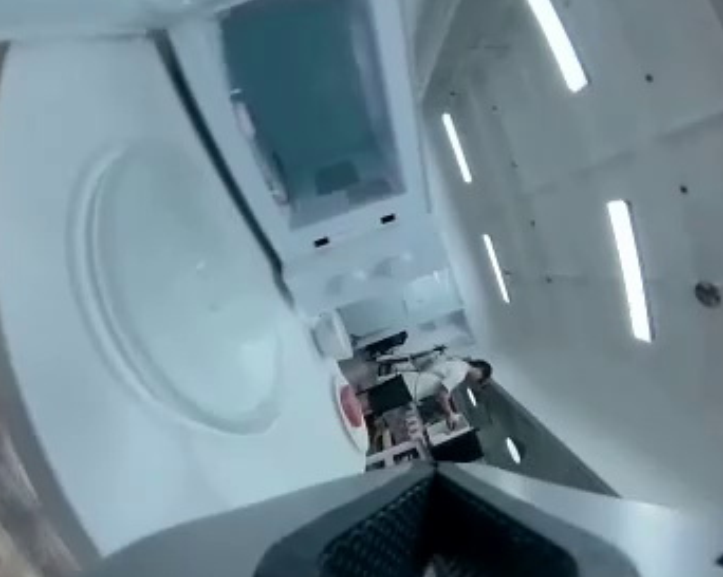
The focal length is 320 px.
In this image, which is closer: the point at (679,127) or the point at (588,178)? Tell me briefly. Looks like the point at (679,127).
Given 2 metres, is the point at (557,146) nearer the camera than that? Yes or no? No
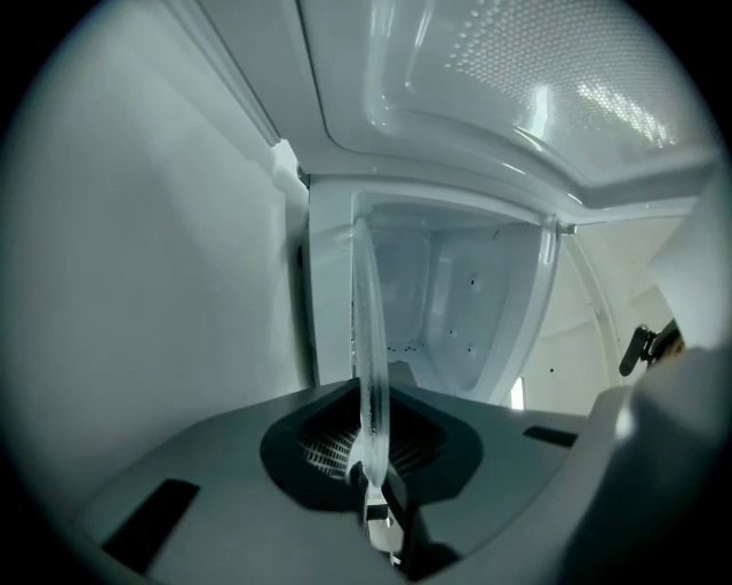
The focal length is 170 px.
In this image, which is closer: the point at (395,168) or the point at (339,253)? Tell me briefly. Looks like the point at (395,168).
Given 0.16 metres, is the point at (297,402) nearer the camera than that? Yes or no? Yes
